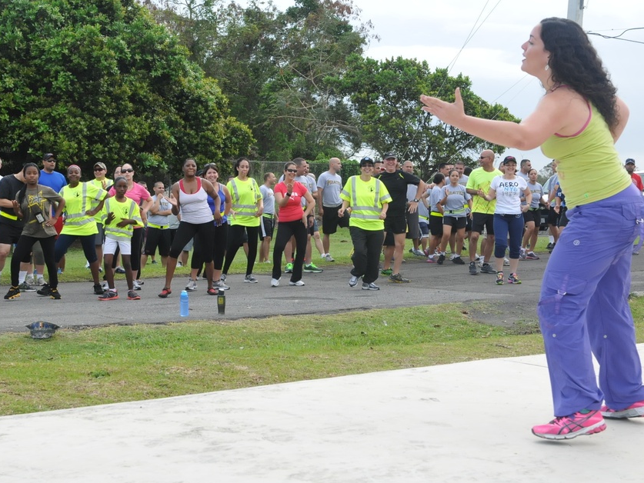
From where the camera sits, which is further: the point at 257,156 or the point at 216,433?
the point at 257,156

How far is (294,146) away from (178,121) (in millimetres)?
17109

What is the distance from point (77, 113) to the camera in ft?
73.4

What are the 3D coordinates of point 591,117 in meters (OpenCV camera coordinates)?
(1.31, -0.61, 4.29)

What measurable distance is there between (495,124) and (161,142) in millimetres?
21437

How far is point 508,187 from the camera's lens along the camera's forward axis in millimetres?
13254

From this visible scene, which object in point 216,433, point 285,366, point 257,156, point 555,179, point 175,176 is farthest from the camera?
point 257,156

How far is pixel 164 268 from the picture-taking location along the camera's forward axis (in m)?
15.6

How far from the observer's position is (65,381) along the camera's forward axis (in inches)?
224

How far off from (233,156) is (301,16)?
1877cm

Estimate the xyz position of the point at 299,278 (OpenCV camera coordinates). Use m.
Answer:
(-0.33, 0.56, 13.04)

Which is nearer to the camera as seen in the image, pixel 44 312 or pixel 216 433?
pixel 216 433

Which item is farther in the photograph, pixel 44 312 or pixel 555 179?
pixel 555 179

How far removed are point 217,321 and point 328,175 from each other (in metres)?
8.16

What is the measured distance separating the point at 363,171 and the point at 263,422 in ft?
28.5

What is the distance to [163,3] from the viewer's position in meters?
43.0

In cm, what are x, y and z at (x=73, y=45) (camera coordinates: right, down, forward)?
(-646, -509, 2257)

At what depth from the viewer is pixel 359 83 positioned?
38.6 metres

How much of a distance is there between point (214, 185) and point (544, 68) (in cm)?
797

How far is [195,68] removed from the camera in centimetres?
2691

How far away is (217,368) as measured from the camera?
622 cm

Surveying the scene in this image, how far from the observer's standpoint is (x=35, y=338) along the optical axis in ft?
25.1

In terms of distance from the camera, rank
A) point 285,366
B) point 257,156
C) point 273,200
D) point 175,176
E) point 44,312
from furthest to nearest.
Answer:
point 257,156 → point 175,176 → point 273,200 → point 44,312 → point 285,366
